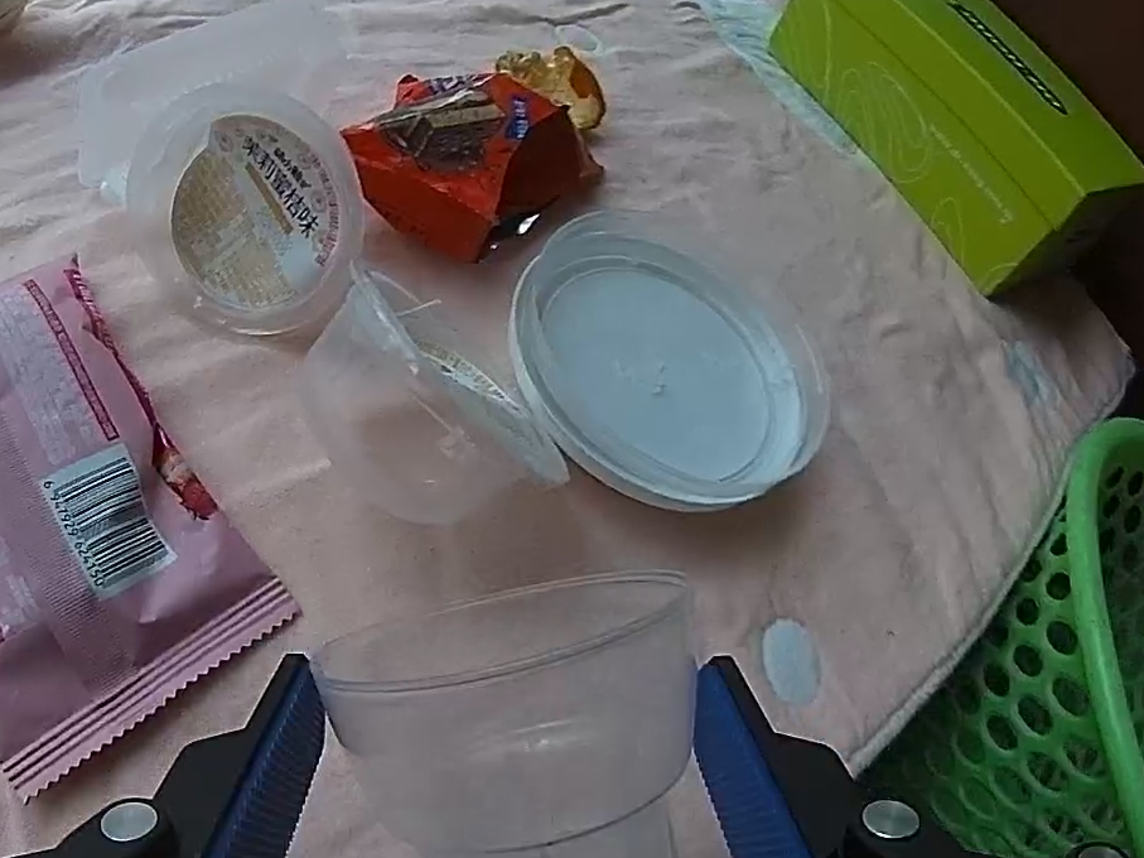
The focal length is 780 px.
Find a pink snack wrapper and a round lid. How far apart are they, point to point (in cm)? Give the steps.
Pink snack wrapper: pixel (80, 577), depth ≈ 14.7 cm
Round lid: pixel (682, 384), depth ≈ 22.2 cm
Difference in the image plane ≈ 15.1 cm
Depth difference = 22.2 − 14.7 = 7.5 cm
Straight-line distance = √(difference in the image plane² + depth difference²) = √(15.1² + 7.5²) = 16.9 cm
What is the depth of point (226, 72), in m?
0.19
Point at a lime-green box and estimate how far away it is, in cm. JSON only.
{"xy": [1012, 167], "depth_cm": 29.5}
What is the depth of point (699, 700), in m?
0.11
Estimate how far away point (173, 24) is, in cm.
26.2
